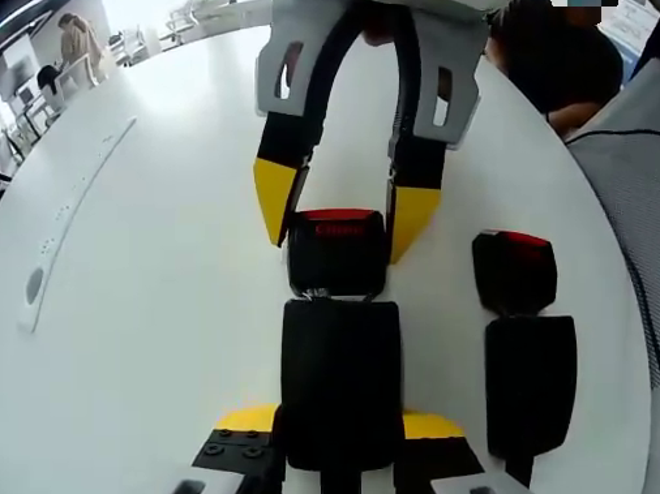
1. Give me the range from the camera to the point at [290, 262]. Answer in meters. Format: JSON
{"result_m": 0.133}
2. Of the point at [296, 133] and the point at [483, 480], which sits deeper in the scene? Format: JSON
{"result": "point at [296, 133]"}
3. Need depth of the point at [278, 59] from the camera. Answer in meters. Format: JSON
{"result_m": 0.097}
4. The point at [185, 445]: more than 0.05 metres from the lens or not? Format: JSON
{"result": true}
